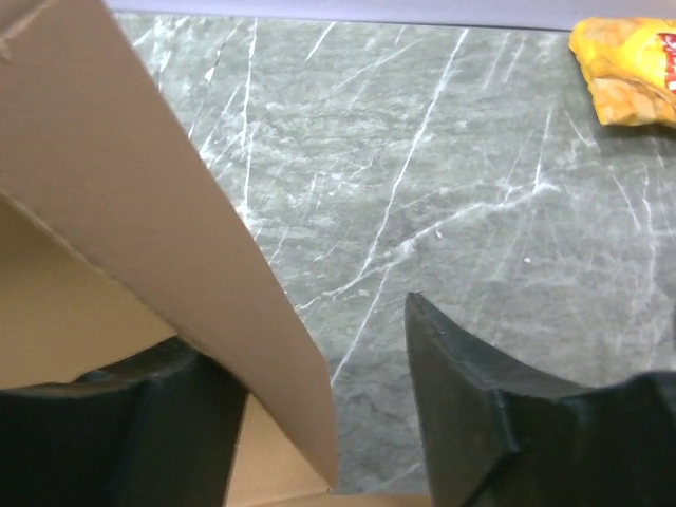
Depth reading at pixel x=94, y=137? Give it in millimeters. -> Looking through the camera, pixel x=94, y=137 is about 74 mm away.
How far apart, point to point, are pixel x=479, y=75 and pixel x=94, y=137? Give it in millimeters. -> Straight-line distance, pixel x=479, y=75 to pixel x=94, y=137: 433 mm.
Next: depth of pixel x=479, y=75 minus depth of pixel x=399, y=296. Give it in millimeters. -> The range offset of pixel x=479, y=75 beyond pixel x=399, y=296 is 85 mm.
